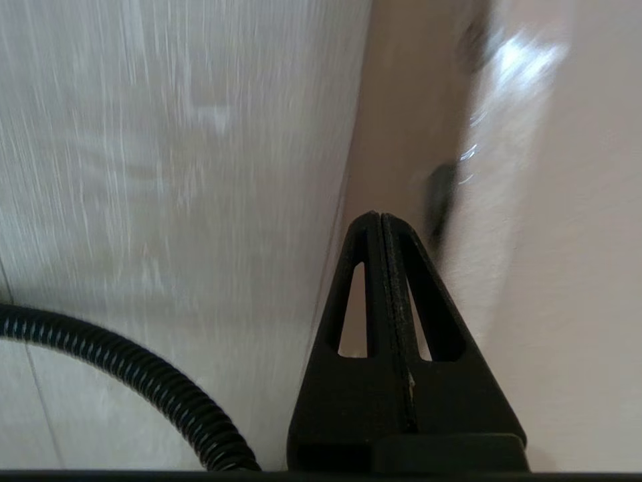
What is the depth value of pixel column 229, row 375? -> 34.2 centimetres
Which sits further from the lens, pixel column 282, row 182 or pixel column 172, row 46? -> Pixel column 282, row 182
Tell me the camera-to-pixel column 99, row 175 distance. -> 24.7 centimetres
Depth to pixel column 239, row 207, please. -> 27.0 centimetres
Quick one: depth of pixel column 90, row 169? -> 24.5 centimetres
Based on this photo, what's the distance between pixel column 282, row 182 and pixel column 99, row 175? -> 10.2 centimetres
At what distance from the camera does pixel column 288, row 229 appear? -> 28.4 centimetres
